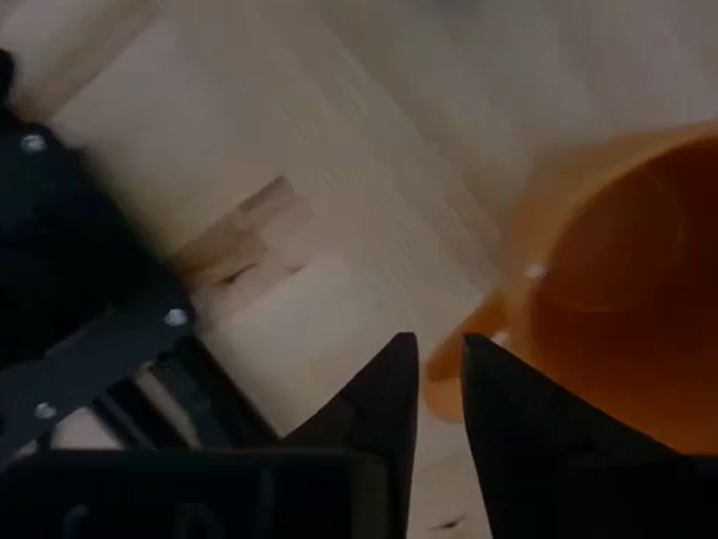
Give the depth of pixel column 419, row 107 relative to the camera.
193 millimeters.

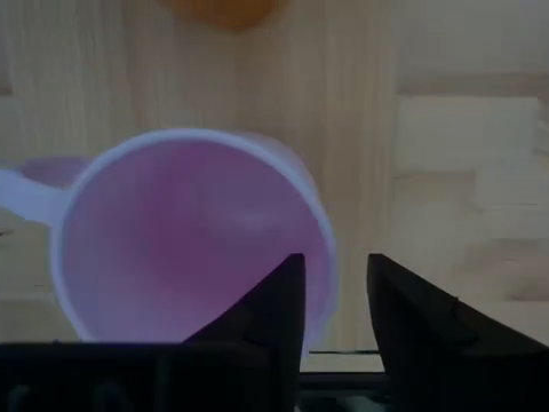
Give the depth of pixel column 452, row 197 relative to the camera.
239 millimeters.

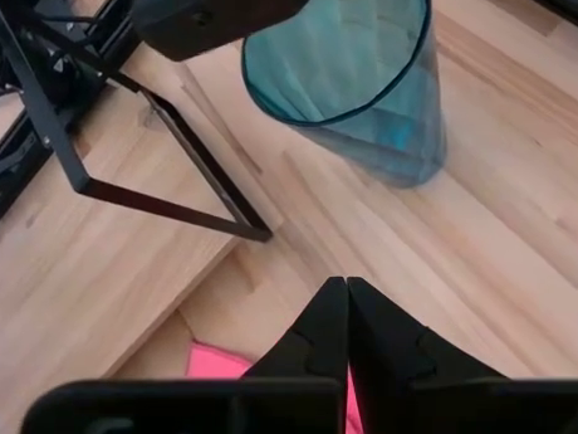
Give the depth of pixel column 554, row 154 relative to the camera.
265 millimeters.

